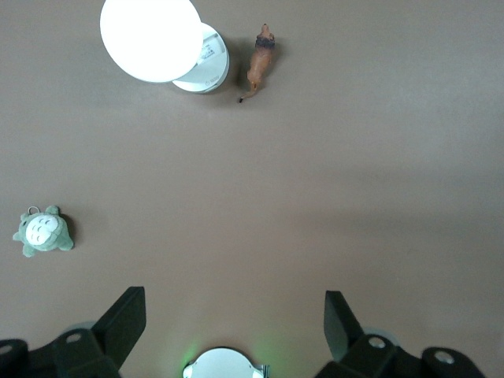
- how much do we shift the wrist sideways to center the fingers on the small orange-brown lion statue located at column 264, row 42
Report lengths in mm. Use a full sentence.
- The TCP must translate sideways to align with the small orange-brown lion statue located at column 264, row 42, by 27 mm to the right.
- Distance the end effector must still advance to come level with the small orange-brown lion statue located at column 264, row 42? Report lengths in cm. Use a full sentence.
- Counting only the direction the gripper points, the small orange-brown lion statue located at column 264, row 42 is ahead of the jaw tips by 35.4 cm.
